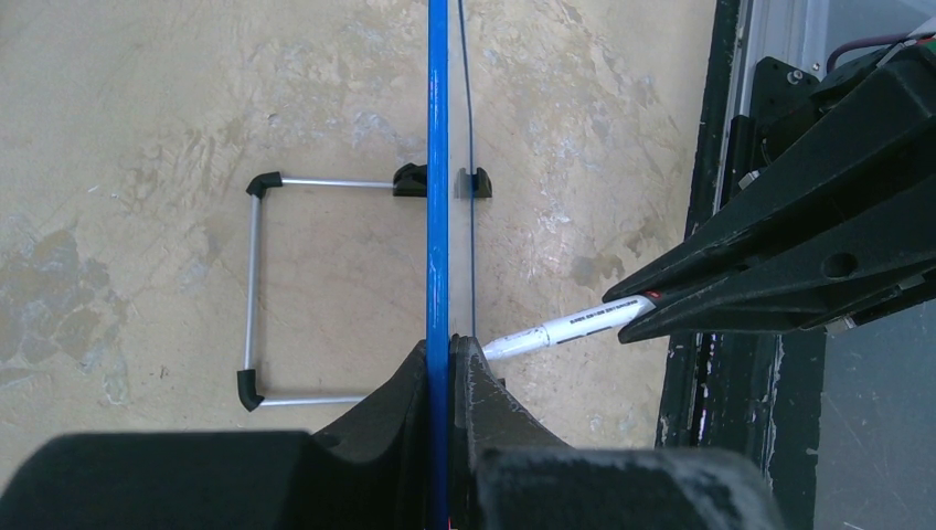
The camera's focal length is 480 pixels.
[request] How far are the tips of the gripper jaws from the white marker @ 613,315? Tell me briefly.
[reply] From the fingertips, the distance to the white marker @ 613,315 comes to 0.073 meters.
